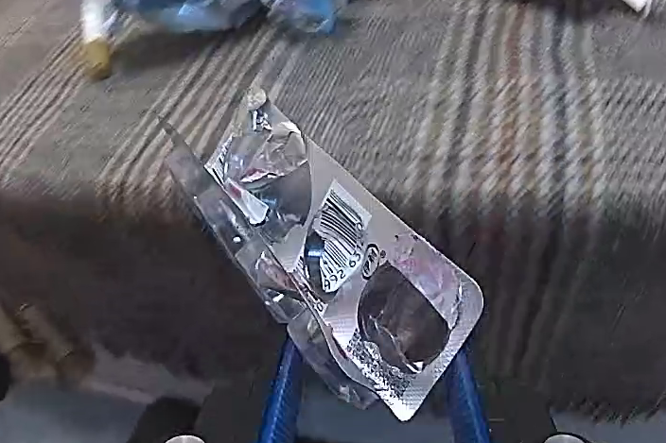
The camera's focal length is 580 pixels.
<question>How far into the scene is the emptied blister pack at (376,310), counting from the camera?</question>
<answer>0.110 metres</answer>
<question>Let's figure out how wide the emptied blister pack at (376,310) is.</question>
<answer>0.032 metres</answer>
